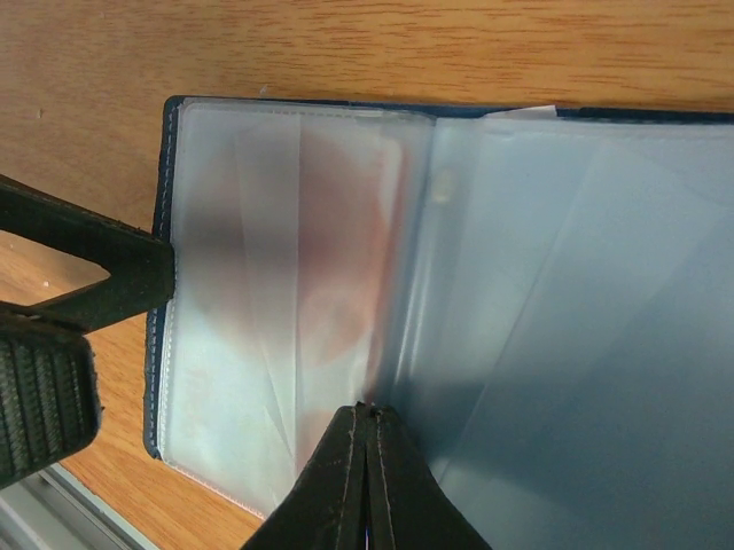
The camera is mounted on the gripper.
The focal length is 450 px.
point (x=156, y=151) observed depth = 13 centimetres
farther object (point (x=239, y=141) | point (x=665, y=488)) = point (x=239, y=141)
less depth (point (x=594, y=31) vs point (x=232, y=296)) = point (x=594, y=31)
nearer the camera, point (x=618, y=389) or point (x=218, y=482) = point (x=618, y=389)
